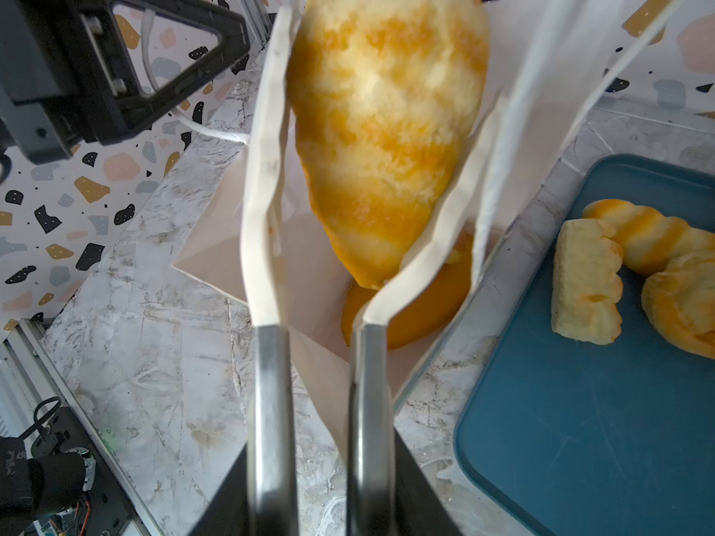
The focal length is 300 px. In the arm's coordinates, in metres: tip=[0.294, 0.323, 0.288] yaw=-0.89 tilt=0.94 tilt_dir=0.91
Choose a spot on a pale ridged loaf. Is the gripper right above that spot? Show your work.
Pale ridged loaf: pixel (585, 282)
Where the gripper would land: (320, 437)
Error right in the image ≈ 0.185 m
Error up in the image ≈ 0.106 m
Image right, in the arm's axes = (cos(yaw), sin(yaw)) = (cos(-0.89), sin(-0.89)) = (0.629, -0.777)
Image up, in the arm's axes = (-sin(yaw), cos(yaw)) = (0.777, 0.629)
Move = error right × image right + error up × image up = 0.185 × (0.629, -0.777) + 0.106 × (0.777, 0.629) = (0.199, -0.077) m
Goal = tip + move = (0.294, 0.323) + (0.199, -0.077) = (0.493, 0.246) m
Length of the move = √(0.199² + (-0.077)²) = 0.213 m
Lined up (within 0.02 m)? 0.213 ≥ 0.02, so no
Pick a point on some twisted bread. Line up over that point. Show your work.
Twisted bread: pixel (654, 241)
Where the gripper would land: (320, 437)
Error right in the image ≈ 0.261 m
Error up in the image ≈ 0.144 m
Image right, in the arm's axes = (cos(yaw), sin(yaw)) = (cos(-0.89), sin(-0.89)) = (0.629, -0.777)
Image up, in the arm's axes = (-sin(yaw), cos(yaw)) = (0.777, 0.629)
Move = error right × image right + error up × image up = 0.261 × (0.629, -0.777) + 0.144 × (0.777, 0.629) = (0.276, -0.112) m
Goal = tip + move = (0.294, 0.323) + (0.276, -0.112) = (0.570, 0.211) m
Length of the move = √(0.276² + (-0.112)²) = 0.298 m
Already lined up (within 0.02 m)? 0.298 ≥ 0.02, so no
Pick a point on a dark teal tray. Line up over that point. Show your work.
Dark teal tray: pixel (598, 441)
Where the gripper would land: (320, 437)
Error right in the image ≈ 0.181 m
Error up in the image ≈ -0.015 m
Image right, in the arm's axes = (cos(yaw), sin(yaw)) = (cos(-0.89), sin(-0.89)) = (0.629, -0.777)
Image up, in the arm's axes = (-sin(yaw), cos(yaw)) = (0.777, 0.629)
Move = error right × image right + error up × image up = 0.181 × (0.629, -0.777) + (-0.015) × (0.777, 0.629) = (0.102, -0.150) m
Goal = tip + move = (0.294, 0.323) + (0.102, -0.150) = (0.396, 0.173) m
Length of the move = √(0.102² + (-0.150)²) = 0.181 m
Already lined up (within 0.02 m)? 0.181 ≥ 0.02, so no
